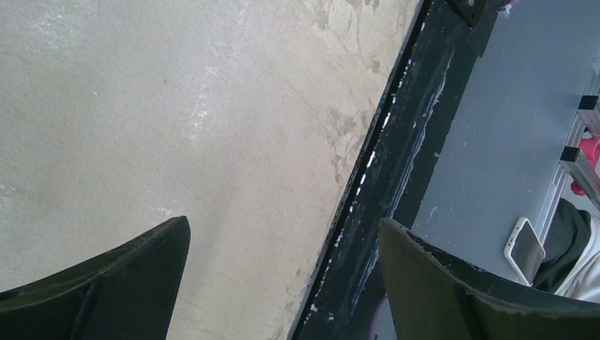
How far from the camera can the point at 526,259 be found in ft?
2.17

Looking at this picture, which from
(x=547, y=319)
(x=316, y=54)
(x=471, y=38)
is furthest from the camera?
(x=471, y=38)

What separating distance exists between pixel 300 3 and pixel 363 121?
0.434ft

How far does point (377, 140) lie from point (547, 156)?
1.554ft

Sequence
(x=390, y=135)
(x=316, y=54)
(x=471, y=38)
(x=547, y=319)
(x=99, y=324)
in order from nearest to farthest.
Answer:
(x=547, y=319) < (x=99, y=324) < (x=316, y=54) < (x=390, y=135) < (x=471, y=38)

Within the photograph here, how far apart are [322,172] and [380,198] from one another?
91 millimetres

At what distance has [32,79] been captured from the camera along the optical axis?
20.0 cm

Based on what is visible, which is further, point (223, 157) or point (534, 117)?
point (534, 117)

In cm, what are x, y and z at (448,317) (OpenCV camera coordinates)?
(3.3, 3.3, 7.9)

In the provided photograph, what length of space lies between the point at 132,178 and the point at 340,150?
0.19 metres

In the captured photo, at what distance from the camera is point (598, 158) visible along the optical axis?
0.77 m

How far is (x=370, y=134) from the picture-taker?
14.78 inches

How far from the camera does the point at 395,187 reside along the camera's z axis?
41.0 cm

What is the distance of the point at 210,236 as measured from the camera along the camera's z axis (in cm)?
28.8

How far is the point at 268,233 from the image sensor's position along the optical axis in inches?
12.65

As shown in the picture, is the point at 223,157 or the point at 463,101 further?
the point at 463,101

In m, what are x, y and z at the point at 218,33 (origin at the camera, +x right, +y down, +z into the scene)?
(-0.060, -0.101, 0.259)

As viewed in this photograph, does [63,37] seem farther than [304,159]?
No

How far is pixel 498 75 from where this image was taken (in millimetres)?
496

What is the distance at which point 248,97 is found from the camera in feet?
0.93

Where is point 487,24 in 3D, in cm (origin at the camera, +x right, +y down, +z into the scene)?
(24.5, -19.0, 45.5)

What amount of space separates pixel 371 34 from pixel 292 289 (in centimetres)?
26.6

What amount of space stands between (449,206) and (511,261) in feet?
0.82
